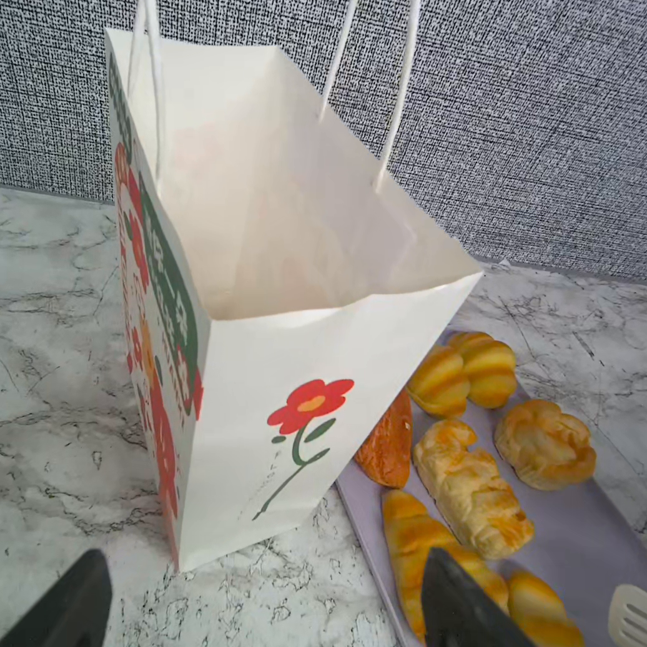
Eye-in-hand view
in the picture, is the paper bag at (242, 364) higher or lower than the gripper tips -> Higher
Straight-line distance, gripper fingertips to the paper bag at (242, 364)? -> Around 60 mm
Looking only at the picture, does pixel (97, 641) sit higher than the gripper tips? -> No
